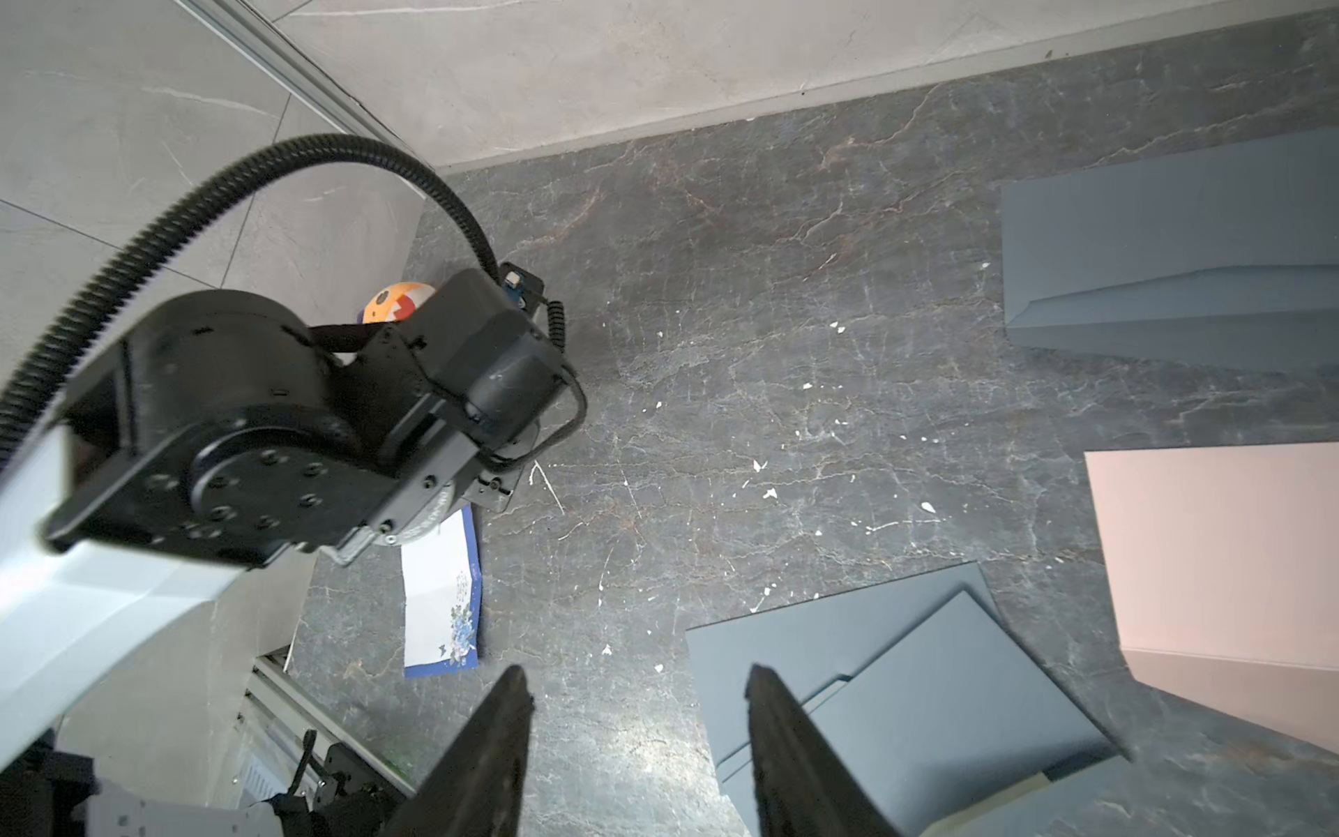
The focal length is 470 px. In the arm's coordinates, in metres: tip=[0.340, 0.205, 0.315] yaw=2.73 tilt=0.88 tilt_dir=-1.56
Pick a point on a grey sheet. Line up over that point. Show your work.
Grey sheet: at (950, 719)
Going straight down, the gripper lands at: (824, 612)
Gap right in the image: about 0.071 m
Gap up in the image: about -0.058 m
Image right, in the arm's axes = (cos(yaw), sin(yaw)) = (cos(2.73), sin(2.73)) = (-0.916, 0.400)
Image up, in the arm's axes = (-sin(yaw), cos(yaw)) = (-0.400, -0.916)
Move = gap right * image right + gap up * image up = 0.071 * (-0.916, 0.400) + (-0.058) * (-0.400, -0.916) = (-0.042, 0.082) m
Goal = tip + move = (0.340, 0.205) + (-0.042, 0.082) = (0.298, 0.287) m
Length of the move = sqrt((-0.042)^2 + 0.082^2) = 0.092 m
Lined up to begin with (within 0.02 m)? 0.092 >= 0.02, so no
